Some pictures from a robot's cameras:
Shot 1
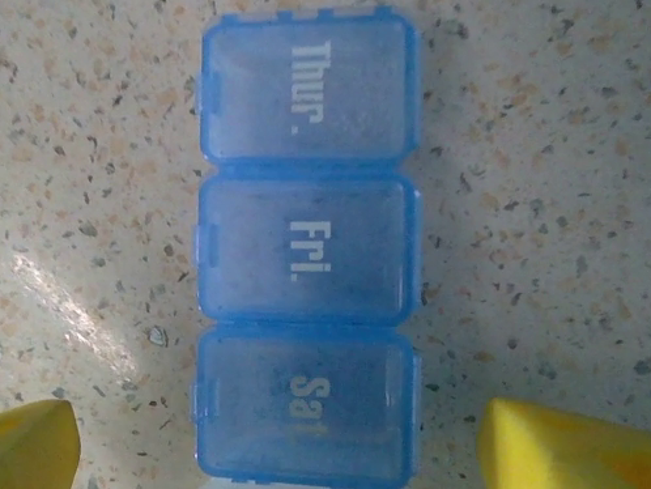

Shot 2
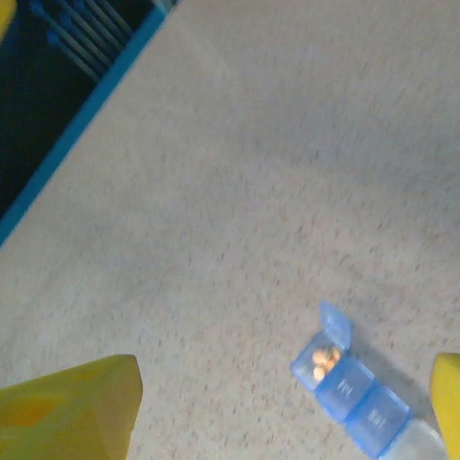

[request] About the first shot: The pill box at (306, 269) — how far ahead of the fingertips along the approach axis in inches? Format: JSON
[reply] {"result_in": 0.5}
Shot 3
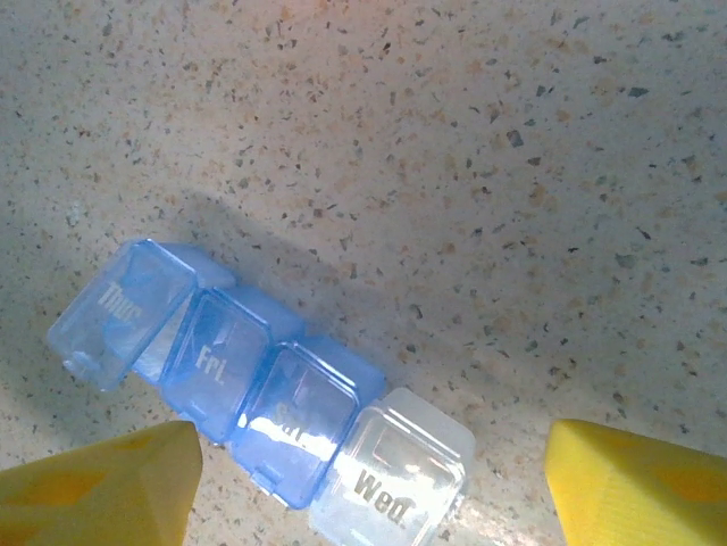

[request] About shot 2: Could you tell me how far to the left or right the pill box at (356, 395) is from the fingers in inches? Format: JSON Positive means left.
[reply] {"left_in": -2.0}
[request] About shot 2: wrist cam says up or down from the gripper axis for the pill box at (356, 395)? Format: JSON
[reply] {"result": "down"}
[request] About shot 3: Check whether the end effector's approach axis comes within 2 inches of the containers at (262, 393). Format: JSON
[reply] {"result": true}
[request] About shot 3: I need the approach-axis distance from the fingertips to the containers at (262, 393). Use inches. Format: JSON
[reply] {"result_in": 1.0}
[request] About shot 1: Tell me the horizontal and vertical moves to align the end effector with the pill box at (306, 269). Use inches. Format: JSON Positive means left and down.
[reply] {"left_in": -0.2, "down_in": -1.0}
